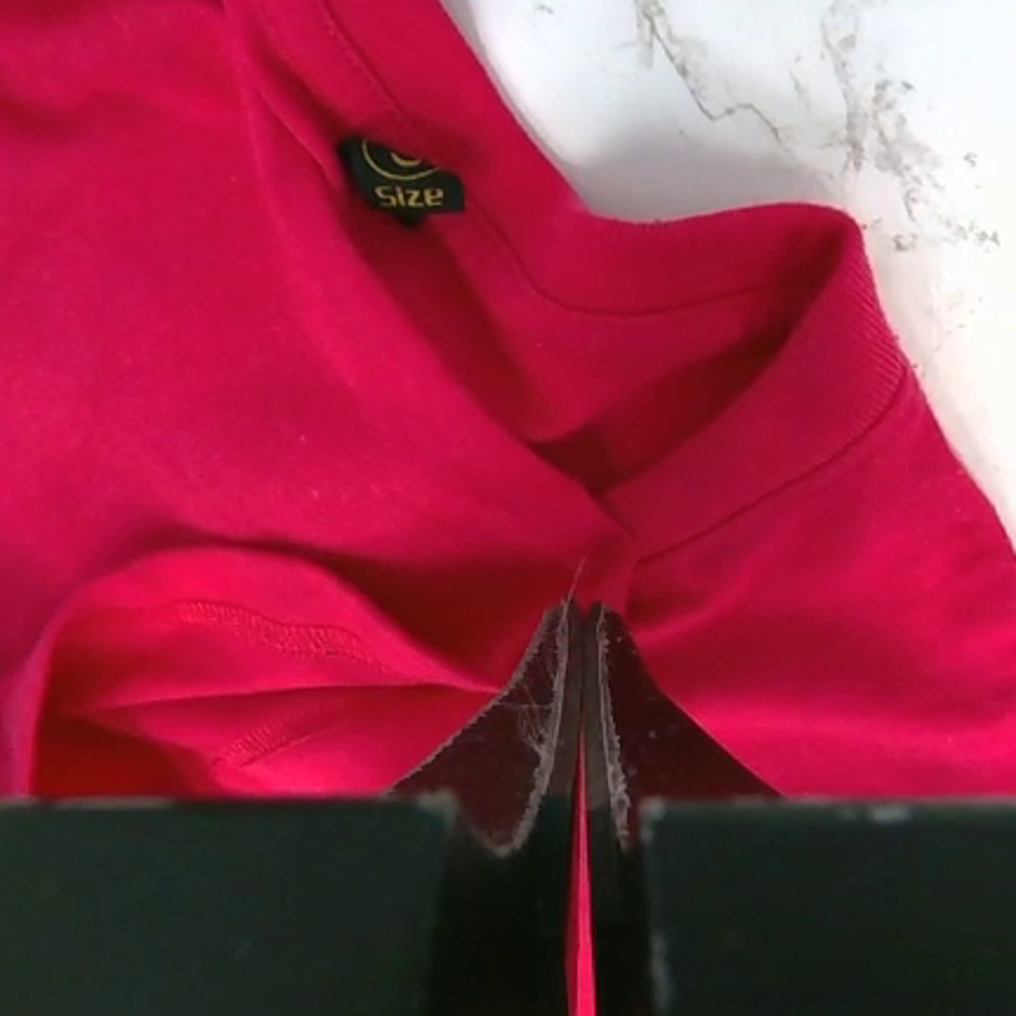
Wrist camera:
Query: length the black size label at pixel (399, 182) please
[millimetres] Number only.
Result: 19
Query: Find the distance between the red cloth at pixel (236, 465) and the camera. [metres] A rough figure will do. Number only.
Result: 0.17
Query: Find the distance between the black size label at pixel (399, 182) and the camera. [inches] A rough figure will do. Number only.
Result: 5
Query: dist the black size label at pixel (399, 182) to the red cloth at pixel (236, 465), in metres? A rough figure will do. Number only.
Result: 0.06
